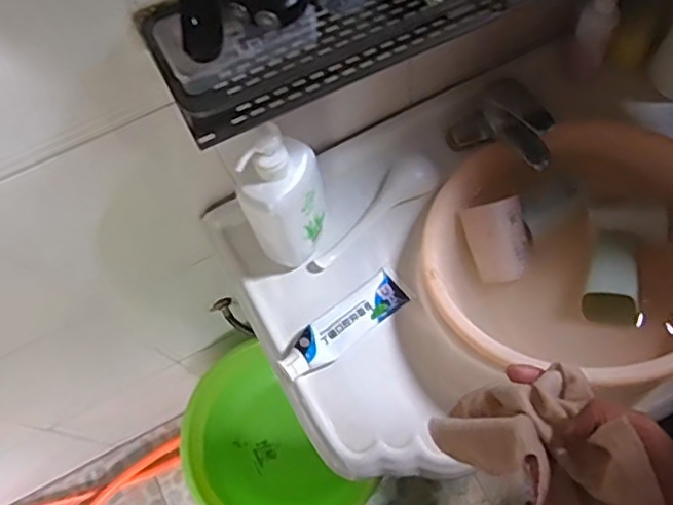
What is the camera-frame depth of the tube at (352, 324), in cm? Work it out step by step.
Opposite edges: (283, 371), (399, 285)
Physical size across the view ~ 16.7 cm
Size in the image = sqrt((399 - 283)**2 + (371 - 285)**2) = 144 px
Focal length ~ 670 px
Distance = focal length * physical size / size in the image = 670 * 16.7 / 144 = 77.7 cm
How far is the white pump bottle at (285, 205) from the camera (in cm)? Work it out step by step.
Opposite edges: (263, 126), (298, 267)
Physical size across the view ~ 15.5 cm
Size in the image = sqrt((298 - 263)**2 + (267 - 126)**2) = 145 px
Distance = focal length * physical size / size in the image = 670 * 15.5 / 145 = 71.6 cm
